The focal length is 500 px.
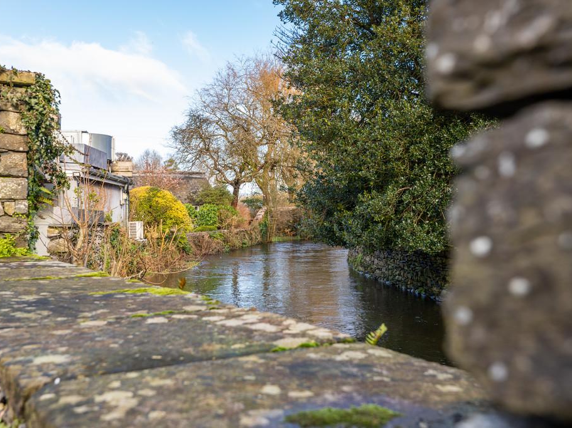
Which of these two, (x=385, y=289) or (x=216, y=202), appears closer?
(x=385, y=289)

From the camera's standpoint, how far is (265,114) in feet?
85.9

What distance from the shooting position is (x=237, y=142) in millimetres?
26454

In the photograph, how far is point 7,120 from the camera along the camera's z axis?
19.5ft

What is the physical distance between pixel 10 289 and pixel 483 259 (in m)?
3.30

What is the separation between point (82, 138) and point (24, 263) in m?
11.3

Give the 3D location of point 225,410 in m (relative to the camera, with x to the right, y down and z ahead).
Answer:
(-0.15, 0.47, 1.20)

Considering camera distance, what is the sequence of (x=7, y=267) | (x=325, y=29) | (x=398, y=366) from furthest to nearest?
(x=325, y=29) > (x=7, y=267) > (x=398, y=366)

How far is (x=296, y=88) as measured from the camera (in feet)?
42.4

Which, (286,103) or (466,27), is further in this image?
(286,103)

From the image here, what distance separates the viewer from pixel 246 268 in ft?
50.6

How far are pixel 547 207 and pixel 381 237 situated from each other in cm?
924

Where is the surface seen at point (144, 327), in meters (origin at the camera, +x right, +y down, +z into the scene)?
(-0.59, 0.47, 2.06)

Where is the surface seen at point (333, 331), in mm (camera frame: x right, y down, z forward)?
(180, 452, 1914)

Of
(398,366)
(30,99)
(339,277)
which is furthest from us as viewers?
(339,277)

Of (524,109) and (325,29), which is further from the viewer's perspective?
(325,29)

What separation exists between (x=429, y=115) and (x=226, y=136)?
19.3 meters

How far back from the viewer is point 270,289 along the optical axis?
38.3 ft

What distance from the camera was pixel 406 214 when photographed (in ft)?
29.0

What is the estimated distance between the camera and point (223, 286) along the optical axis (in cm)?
1196

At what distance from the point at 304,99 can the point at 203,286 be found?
16.4 ft

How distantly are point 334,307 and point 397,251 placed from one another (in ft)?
11.8

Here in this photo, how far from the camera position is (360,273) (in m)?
14.6
